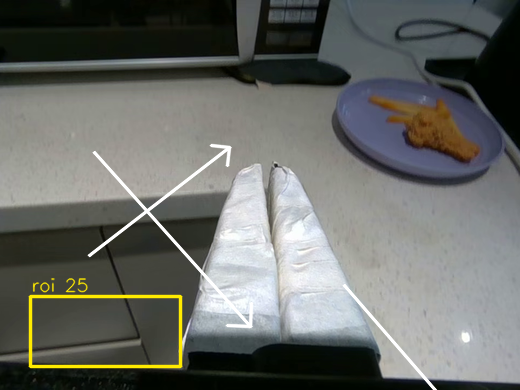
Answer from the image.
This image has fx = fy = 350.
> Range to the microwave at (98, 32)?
426 millimeters
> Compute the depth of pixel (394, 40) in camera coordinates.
695 millimeters
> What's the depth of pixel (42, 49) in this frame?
421 millimeters
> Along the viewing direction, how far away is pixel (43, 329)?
477 millimeters
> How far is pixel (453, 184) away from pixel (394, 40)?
406 millimeters
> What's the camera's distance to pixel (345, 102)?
482 millimeters
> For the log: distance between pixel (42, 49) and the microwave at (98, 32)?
76 millimeters
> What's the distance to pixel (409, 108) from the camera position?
511 millimeters
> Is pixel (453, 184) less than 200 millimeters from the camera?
no
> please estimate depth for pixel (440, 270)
325 millimeters
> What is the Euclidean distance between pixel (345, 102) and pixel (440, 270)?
252 millimeters
